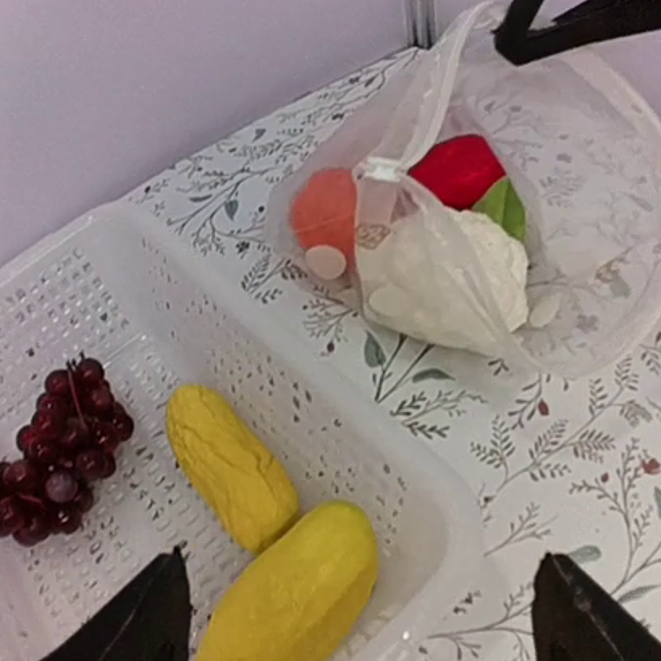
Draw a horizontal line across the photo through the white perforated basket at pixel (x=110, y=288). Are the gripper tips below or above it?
Below
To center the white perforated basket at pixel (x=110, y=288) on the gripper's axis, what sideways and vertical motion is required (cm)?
18.7 to the left / 6.7 down
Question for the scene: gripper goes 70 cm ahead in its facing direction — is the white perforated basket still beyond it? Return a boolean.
False
